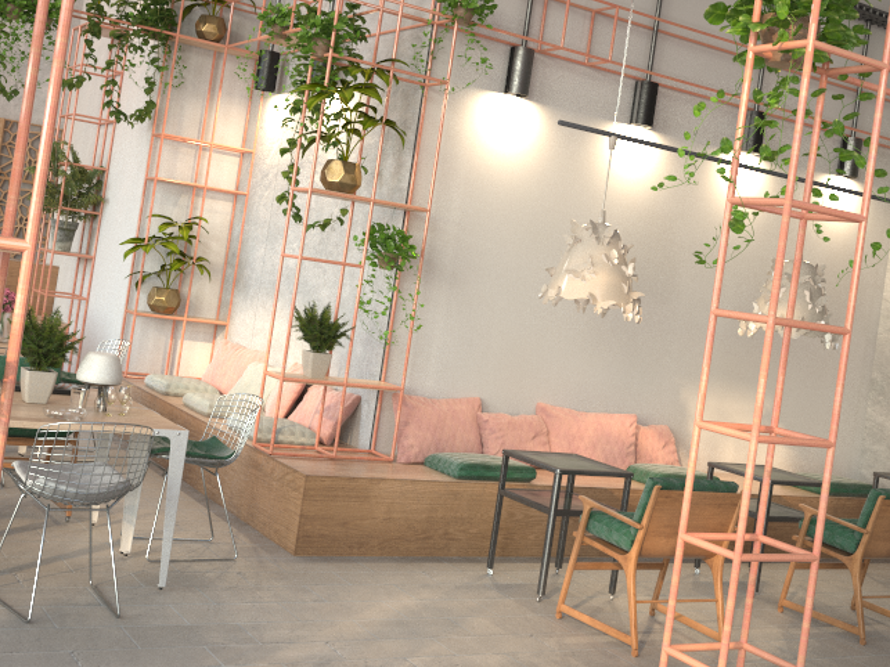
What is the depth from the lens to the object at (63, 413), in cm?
617.3
